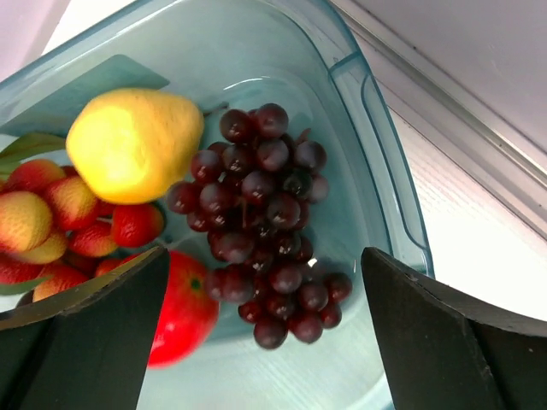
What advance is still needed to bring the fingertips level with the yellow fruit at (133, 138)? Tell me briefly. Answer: Around 3.0 in forward.
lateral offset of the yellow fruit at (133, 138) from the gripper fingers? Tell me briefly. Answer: Roughly 3.1 in to the left.
